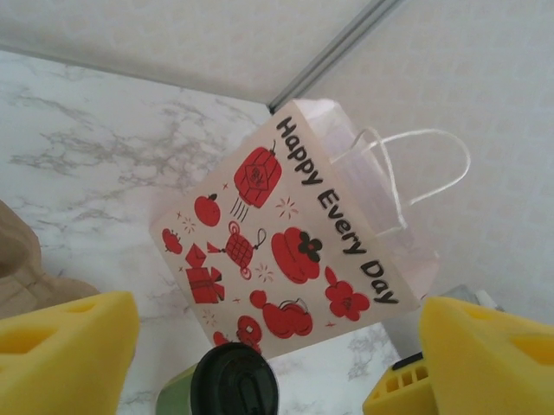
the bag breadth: 0.21 metres
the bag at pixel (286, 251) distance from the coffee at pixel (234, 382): 0.12 metres
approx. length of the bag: 0.29 metres
